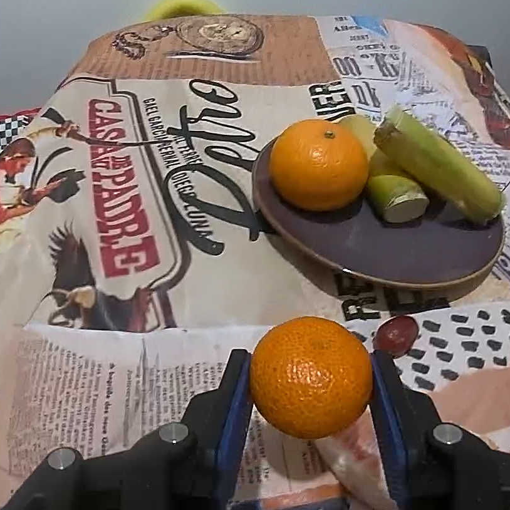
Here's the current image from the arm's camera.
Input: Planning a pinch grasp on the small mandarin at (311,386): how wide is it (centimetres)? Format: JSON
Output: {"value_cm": 3.4}
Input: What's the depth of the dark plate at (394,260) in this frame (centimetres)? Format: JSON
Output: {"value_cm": 24.4}
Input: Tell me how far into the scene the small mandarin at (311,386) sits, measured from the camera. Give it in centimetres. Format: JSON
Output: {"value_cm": 9.7}
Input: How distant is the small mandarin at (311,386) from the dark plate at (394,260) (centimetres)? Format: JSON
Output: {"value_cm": 16.0}
